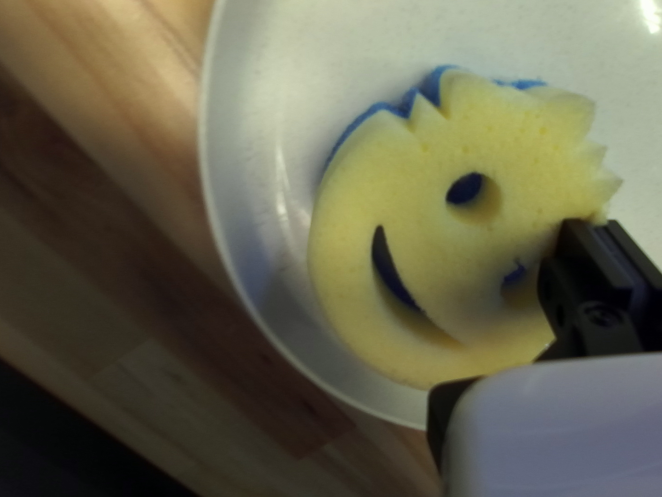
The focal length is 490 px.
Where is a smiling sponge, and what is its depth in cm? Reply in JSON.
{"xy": [419, 165], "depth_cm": 14.8}
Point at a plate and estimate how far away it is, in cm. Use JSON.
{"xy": [253, 121], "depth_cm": 16.0}
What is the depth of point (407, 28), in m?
0.158
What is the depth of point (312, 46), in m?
0.155
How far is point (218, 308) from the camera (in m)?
0.195
